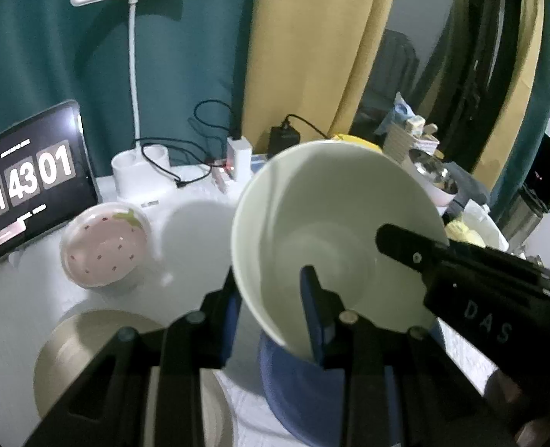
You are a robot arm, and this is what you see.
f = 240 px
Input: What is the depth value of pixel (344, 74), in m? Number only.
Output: 0.337
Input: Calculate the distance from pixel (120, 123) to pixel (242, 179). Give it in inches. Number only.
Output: 8.8
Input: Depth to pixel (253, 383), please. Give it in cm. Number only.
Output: 18.9
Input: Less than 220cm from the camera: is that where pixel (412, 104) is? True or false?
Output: True
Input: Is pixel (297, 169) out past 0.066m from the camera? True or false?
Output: True
